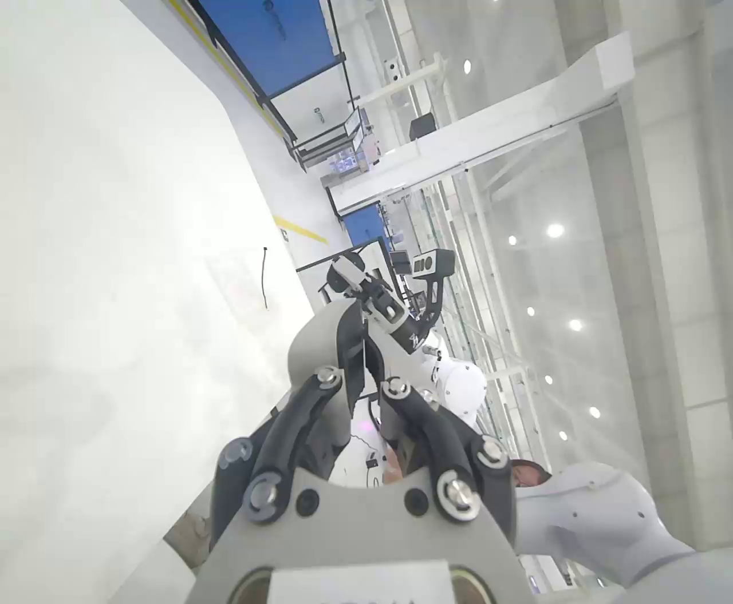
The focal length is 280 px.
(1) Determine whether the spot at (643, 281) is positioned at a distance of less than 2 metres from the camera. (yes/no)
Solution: No
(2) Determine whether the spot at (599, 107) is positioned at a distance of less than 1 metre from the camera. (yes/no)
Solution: No
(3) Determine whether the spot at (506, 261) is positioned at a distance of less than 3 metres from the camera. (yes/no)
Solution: No
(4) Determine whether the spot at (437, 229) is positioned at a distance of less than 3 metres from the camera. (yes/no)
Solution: No
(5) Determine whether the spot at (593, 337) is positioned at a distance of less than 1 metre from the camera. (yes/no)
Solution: No
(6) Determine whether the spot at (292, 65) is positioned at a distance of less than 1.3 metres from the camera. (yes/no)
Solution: No
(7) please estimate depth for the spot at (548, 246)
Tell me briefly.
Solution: Depth: 3.36 metres.
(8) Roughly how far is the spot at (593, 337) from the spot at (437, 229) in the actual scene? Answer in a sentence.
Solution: The distance is about 2.94 metres.
